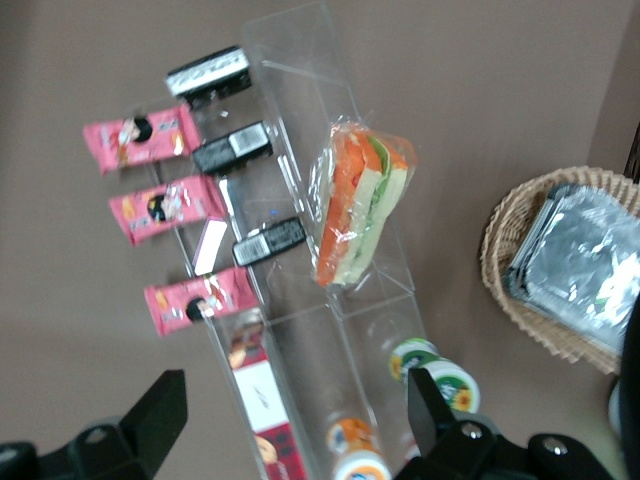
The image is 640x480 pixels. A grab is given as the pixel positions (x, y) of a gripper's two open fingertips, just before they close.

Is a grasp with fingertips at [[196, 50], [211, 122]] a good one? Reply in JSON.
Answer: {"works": true}

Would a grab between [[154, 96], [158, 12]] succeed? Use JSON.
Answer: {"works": false, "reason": "misses"}

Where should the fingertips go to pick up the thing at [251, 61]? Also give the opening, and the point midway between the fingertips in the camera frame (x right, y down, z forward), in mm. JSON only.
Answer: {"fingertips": [[203, 48], [254, 103]], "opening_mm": 72, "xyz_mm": [-95, -164, 382]}

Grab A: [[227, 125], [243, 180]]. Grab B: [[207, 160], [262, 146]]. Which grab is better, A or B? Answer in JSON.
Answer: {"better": "A", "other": "too_narrow"}

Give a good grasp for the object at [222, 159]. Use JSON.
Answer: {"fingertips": [[226, 128], [247, 176]]}

